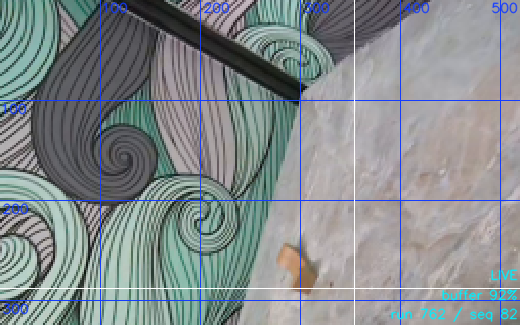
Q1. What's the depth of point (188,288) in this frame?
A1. about 696 mm

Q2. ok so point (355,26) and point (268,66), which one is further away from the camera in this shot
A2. point (268,66)

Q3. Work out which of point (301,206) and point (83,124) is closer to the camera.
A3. point (301,206)

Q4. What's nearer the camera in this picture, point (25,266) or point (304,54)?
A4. point (25,266)

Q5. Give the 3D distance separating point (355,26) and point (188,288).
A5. about 427 mm

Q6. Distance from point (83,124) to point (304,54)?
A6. about 338 mm

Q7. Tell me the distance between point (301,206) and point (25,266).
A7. about 368 mm

